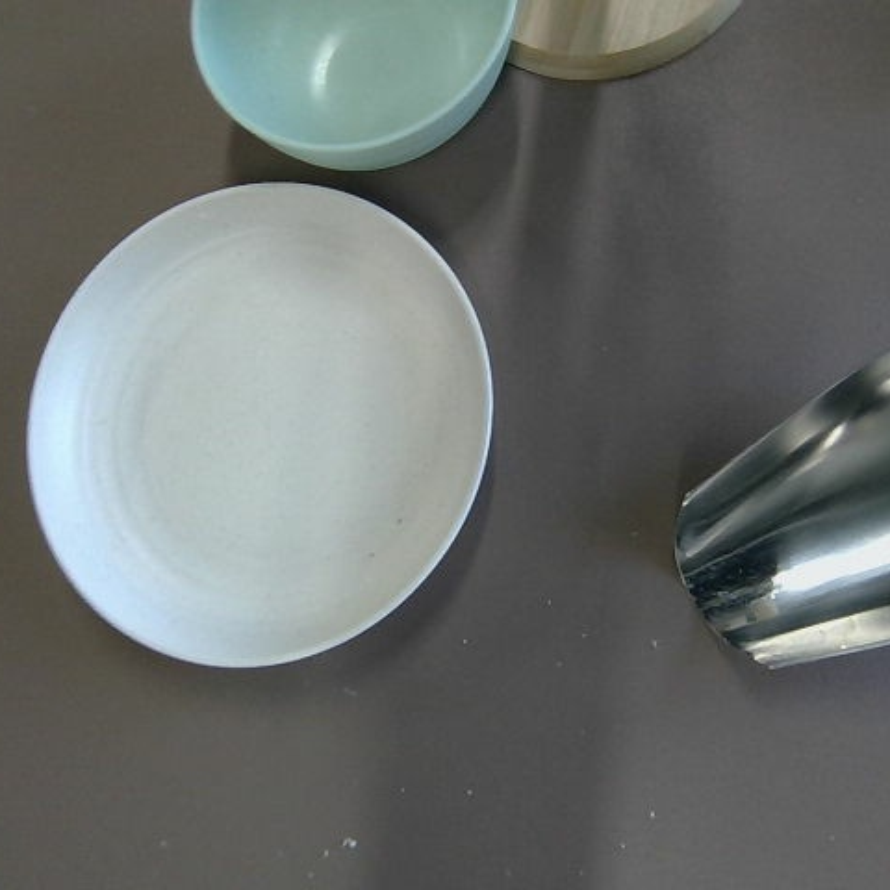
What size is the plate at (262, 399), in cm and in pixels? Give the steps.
Actual size ≈ 20.4 cm
Edges: (84, 598), (433, 249)
Size in pixels = √((433 − 84)² + (598 − 249)²) = 494 px
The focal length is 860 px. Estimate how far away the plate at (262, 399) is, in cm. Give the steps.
Depth = focal length × actual size / size in pixels = 860 × 20.4 / 494 = 35.5 cm
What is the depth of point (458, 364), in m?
0.36
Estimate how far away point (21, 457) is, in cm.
39.5
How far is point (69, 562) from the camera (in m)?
0.36
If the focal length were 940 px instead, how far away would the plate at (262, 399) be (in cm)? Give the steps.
Depth = focal length × actual size / size in pixels = 940 × 20.4 / 494 = 38.8 cm
